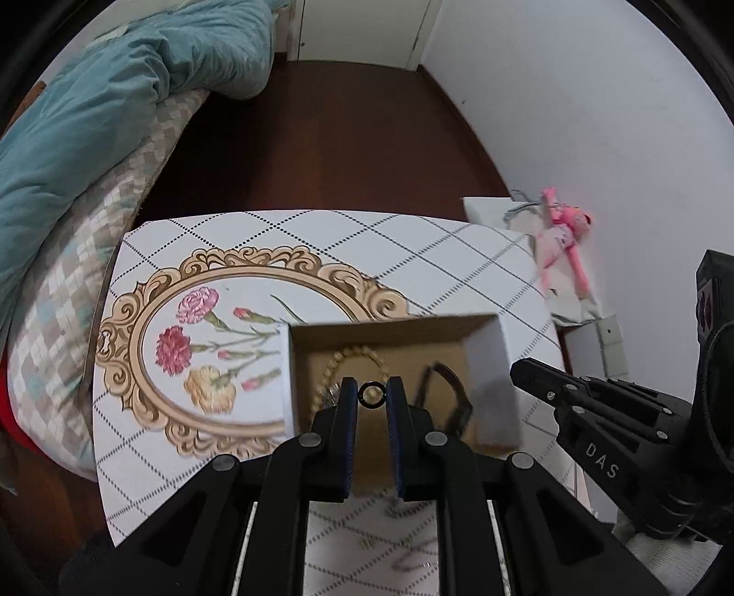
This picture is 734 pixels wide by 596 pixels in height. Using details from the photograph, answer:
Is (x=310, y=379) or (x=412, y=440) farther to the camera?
(x=310, y=379)

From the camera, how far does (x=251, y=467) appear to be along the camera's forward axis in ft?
0.23

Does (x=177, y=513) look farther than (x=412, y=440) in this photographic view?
No

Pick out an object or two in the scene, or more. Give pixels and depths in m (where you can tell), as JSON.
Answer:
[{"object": "small black ring", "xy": [370, 394]}, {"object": "black band", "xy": [447, 390]}, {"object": "patterned tablecloth", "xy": [413, 243], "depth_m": 0.315}, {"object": "beaded bracelet", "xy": [353, 362]}, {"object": "open cardboard box", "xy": [500, 349], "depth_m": 0.218}]

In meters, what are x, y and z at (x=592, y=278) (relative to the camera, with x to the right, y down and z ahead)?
(0.651, -0.099, 0.628)

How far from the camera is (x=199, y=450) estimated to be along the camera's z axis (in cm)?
19.6

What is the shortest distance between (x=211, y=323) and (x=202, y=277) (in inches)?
2.08

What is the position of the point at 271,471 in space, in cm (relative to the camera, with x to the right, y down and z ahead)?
(-2.6, 4.2, 6.2)

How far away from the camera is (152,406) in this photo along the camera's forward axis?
198 mm

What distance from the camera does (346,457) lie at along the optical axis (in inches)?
2.94

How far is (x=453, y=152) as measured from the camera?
3.661 ft

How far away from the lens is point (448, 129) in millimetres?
1195

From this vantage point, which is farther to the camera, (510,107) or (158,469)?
(510,107)

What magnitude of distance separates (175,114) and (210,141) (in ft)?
2.15

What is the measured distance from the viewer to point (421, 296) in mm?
293

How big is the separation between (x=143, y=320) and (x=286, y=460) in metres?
0.26

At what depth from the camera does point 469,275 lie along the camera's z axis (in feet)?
1.04

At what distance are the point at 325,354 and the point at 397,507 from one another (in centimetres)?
15.9
